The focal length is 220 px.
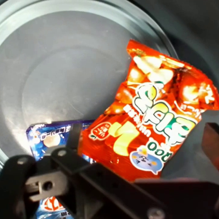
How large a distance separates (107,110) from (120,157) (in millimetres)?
47

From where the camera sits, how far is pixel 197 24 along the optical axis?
0.613 ft

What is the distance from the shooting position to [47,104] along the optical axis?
237mm

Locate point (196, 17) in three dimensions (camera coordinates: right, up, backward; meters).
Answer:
(0.070, 0.075, -0.183)

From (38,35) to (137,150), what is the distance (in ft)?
0.482

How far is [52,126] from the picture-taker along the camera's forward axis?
0.232 meters

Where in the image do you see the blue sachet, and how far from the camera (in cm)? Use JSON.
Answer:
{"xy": [49, 141], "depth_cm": 23.0}

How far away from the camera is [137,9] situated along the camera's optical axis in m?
0.207

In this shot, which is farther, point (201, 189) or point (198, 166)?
point (198, 166)

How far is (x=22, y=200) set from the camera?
8.5 centimetres

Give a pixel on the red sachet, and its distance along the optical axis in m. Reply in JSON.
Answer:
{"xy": [152, 112], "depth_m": 0.208}

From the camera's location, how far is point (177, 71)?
200mm

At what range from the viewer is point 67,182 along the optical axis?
113mm

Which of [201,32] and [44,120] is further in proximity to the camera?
[44,120]

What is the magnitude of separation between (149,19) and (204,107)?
0.095 metres

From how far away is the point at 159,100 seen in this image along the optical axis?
20.6cm

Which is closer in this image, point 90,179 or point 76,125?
point 90,179

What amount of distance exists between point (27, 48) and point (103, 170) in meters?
0.171

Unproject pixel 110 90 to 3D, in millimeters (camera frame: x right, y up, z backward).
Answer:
(0, 20, -242)
